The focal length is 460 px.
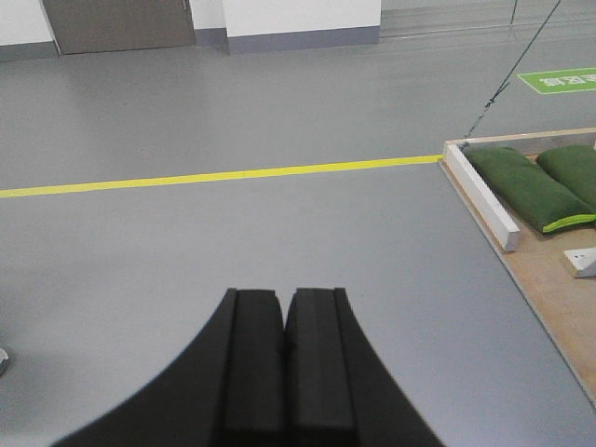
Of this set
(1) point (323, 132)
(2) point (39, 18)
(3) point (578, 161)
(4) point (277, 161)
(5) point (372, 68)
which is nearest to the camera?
(3) point (578, 161)

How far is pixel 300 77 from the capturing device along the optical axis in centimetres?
262.8

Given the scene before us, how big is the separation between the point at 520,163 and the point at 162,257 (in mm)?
1237

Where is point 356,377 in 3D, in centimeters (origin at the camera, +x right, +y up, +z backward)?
(1.5, -3.7, -9.8)

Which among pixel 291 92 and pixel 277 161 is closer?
pixel 277 161

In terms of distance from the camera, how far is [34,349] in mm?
1215

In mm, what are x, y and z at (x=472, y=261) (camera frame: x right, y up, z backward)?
(539, -170, -1346)

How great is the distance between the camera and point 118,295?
1347 millimetres

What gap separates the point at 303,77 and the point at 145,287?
1.665 meters

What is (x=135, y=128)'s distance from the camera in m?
2.261

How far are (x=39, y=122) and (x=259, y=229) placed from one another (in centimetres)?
153.4

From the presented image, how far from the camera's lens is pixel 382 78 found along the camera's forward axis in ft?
8.308

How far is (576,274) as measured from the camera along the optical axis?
49.44 inches

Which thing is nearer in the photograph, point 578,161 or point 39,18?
point 578,161

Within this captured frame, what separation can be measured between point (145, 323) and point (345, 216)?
71.5cm

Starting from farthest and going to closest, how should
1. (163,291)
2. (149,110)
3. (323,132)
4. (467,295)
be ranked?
1. (149,110)
2. (323,132)
3. (163,291)
4. (467,295)

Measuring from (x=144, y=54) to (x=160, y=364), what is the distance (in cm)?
251.5

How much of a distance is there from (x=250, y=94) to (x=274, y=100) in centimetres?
16.1

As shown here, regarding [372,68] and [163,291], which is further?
[372,68]

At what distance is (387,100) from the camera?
2.305 m

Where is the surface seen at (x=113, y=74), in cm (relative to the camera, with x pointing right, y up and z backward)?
(-108.0, 79.3, -287.4)

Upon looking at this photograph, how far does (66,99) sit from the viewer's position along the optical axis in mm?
2606

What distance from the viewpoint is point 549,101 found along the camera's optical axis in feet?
7.200
